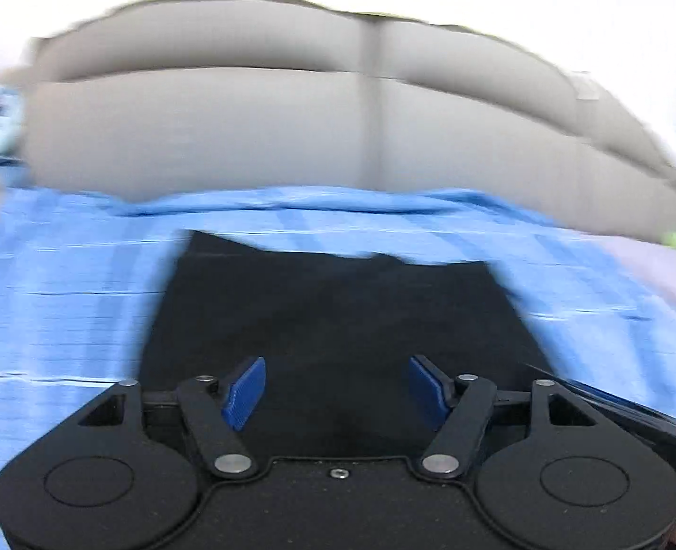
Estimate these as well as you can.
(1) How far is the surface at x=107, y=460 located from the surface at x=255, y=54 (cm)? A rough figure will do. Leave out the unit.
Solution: 62
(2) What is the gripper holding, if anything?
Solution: Nothing that can be seen.
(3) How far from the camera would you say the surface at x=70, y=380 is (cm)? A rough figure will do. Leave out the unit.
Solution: 19
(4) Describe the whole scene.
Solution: A black gripper with blue pads on its fingers is at the bottom of the view, facing a dark piece of cloth spread on a blue patterned sheet. Behind the sheet is a large grey padded surface that looks like a headboard or backrest. The background above it is very bright, and parts of the picture are blurry.
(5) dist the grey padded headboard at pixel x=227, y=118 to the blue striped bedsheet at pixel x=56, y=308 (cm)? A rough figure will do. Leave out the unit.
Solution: 38
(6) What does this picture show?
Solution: It shows a black and blue gripper in front of a black cloth lying on a blue sheet, with a grey padded headboard or backrest behind.
